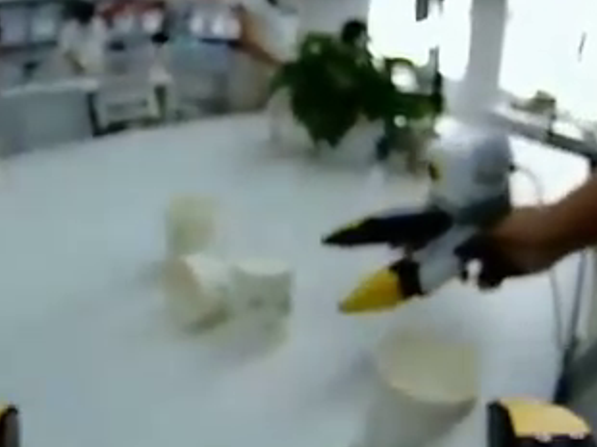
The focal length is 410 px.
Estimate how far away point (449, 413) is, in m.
0.200
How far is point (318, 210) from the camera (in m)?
0.687
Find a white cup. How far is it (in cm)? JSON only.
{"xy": [189, 214], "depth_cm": 48.1}
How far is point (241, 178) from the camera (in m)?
0.843
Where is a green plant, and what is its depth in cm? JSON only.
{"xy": [339, 87], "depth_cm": 86.2}
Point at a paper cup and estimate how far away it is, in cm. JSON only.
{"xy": [193, 280], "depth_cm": 37.4}
